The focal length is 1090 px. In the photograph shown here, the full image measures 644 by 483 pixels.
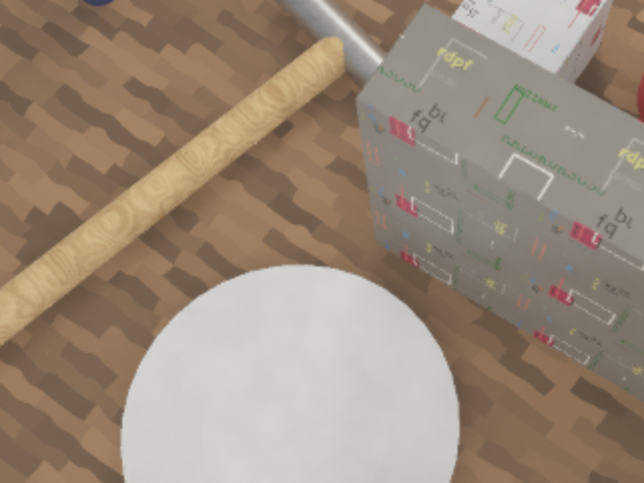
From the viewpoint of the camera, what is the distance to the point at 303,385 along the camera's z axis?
620mm

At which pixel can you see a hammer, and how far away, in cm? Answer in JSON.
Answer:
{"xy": [153, 191], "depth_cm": 64.3}

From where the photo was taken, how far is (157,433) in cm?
60.8

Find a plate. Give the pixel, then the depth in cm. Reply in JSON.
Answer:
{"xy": [289, 433], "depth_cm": 61.2}

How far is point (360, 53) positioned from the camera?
65.9 centimetres

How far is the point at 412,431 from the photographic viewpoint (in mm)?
599

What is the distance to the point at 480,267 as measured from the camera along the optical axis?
0.56 metres

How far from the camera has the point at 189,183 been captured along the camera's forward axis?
2.128ft
